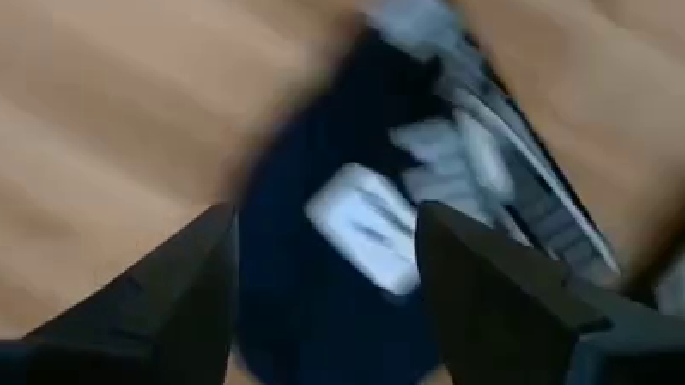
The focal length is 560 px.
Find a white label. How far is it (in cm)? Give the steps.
Location: (357, 227)
Edge pixels: (347, 259), (406, 199)
Size in pixels = sqrt((406 - 347)**2 + (259 - 199)**2) = 84 px
True size ~ 3.8 cm
Depth = focal length * true size / size in pixels = 560 * 3.8 / 84 = 25.3 cm
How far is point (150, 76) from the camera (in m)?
0.264
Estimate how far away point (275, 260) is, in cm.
25.9
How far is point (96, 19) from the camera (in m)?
0.258
